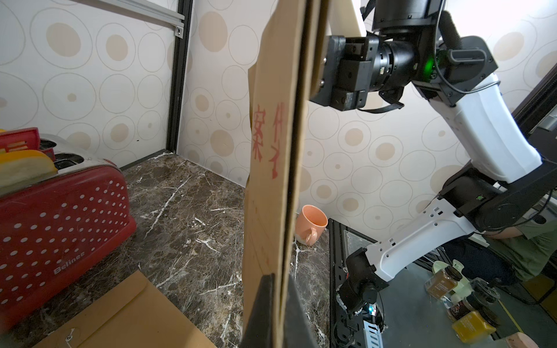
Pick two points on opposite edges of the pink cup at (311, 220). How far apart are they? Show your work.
Real size ≈ 11.7 cm
Edge pixels: (299, 242), (318, 209)
Size in the image = √((318 − 299)² + (242 − 209)²) = 38 px
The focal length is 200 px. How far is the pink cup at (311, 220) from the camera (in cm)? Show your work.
Depth = focal length × real size / size in the image = 200 × 11.7 / 38 = 61.6 cm
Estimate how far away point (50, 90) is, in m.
0.413
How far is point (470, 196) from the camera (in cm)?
34.8
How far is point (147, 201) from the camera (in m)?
0.552
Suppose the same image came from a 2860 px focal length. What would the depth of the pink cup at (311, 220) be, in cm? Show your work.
Depth = focal length × real size / size in the image = 2860 × 11.7 / 38 = 880.6 cm
